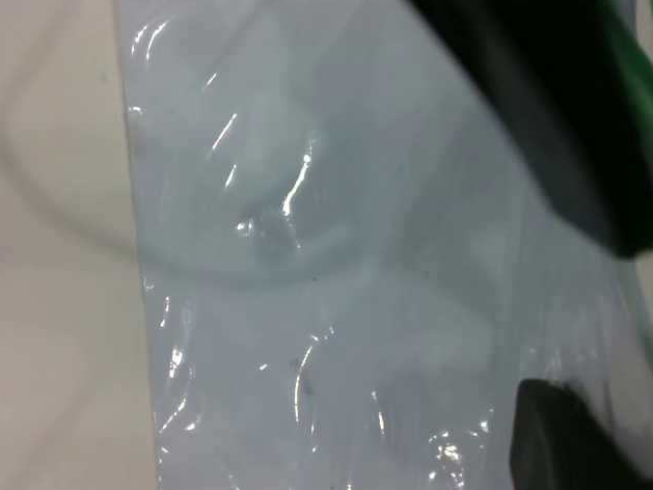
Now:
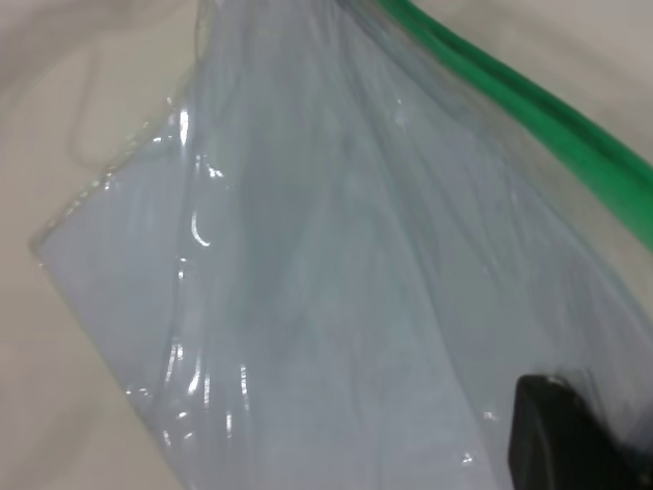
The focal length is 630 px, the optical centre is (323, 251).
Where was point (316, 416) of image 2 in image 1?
[286, 325]
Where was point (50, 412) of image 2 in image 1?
out of view
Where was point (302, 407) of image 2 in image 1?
[273, 311]
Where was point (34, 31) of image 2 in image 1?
out of view
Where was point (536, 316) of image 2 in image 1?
[550, 271]
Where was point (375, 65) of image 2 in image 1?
out of view
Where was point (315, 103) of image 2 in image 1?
out of view
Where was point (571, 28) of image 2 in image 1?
out of view
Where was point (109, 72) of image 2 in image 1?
out of view
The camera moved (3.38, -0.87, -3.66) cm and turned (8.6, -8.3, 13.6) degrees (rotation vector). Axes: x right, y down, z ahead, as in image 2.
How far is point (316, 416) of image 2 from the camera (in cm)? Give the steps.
Match in image 1: (286, 325)
Lens distortion: small
Without the rotation = (286, 325) rotated by (-8.6, 8.3, -13.6) degrees = (408, 419)
Parallax in x = 408 - 316 = 92 px
Pixels from centre = 408 - 323 = 85 px
Depth = (focal length * move right - pixels from centre * move ahead) / parallax = (630 * 3.38 - 85 * (-3.66)) / 92 = (2129.4 - (-311.1)) / 92 = 2440.5 / 92 = 26.5 cm
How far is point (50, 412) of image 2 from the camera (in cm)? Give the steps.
Match in image 1: out of view, so can't triangulate
Estimated depth ~ 31.2 cm
